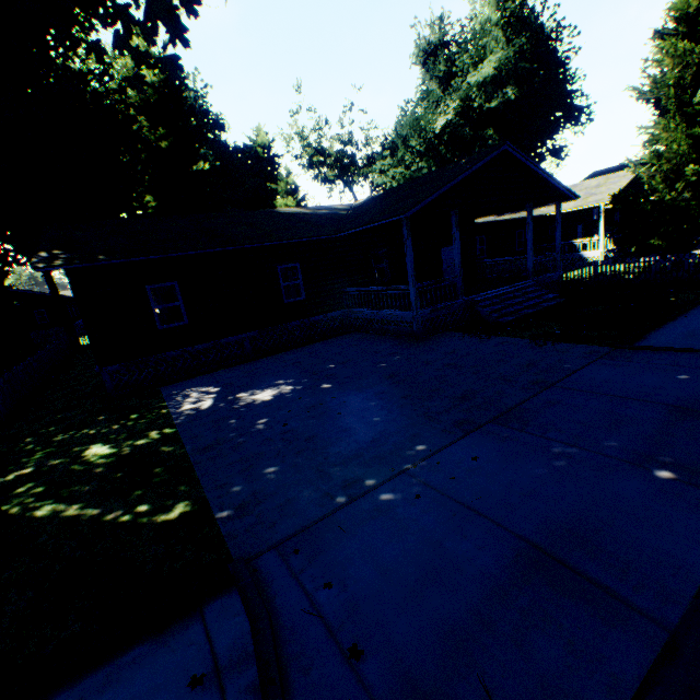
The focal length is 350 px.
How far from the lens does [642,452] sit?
4832 mm

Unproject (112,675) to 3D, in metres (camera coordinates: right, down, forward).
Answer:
(-2.08, 2.85, 3.06)

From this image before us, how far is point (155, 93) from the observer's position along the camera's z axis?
97.8 ft

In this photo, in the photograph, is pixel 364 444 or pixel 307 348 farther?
pixel 307 348

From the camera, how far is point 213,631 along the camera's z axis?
330cm

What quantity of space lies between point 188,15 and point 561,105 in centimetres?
4956

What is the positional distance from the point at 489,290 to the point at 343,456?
12.7 metres

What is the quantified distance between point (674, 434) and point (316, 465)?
542 cm

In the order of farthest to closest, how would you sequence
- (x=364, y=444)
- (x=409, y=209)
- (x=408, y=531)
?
(x=409, y=209) → (x=364, y=444) → (x=408, y=531)

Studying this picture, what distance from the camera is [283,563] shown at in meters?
4.03

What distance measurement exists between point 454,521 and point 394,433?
2491mm

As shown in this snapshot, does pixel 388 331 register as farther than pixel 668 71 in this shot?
No

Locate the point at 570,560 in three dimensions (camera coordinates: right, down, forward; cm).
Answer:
(218, 209, 347)

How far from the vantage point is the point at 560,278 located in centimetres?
1791

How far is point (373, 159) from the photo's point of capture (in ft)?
168

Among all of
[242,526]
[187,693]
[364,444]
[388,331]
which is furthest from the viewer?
[388,331]

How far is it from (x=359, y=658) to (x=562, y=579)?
2.01 m

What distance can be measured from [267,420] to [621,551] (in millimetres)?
6575

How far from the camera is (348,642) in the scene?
10.0ft

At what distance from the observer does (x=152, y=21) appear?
1238cm

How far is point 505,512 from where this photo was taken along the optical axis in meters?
4.18

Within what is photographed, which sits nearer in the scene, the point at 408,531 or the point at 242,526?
the point at 408,531

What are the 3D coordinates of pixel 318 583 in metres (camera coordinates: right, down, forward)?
(-0.33, 2.45, 3.67)
